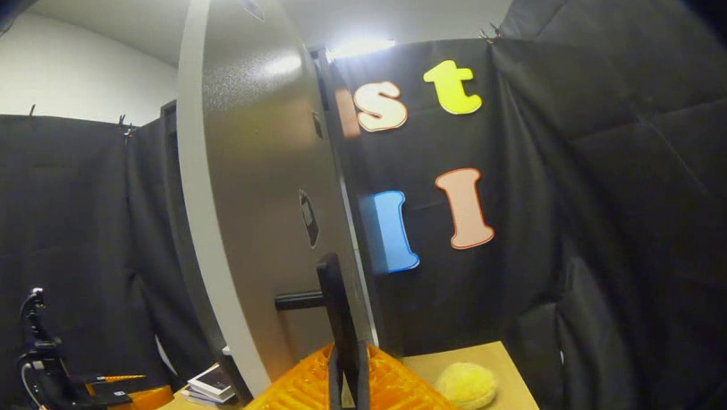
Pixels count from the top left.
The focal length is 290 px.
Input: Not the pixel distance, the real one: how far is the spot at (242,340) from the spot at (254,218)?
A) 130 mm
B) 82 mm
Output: B)
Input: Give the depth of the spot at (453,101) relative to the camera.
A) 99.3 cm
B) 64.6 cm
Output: A)
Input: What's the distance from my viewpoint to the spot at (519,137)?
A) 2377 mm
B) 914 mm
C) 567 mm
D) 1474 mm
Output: B)
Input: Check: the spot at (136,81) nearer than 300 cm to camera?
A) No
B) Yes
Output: B)
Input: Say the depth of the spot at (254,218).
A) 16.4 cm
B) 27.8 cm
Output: A)
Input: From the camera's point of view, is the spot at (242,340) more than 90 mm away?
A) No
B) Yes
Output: B)
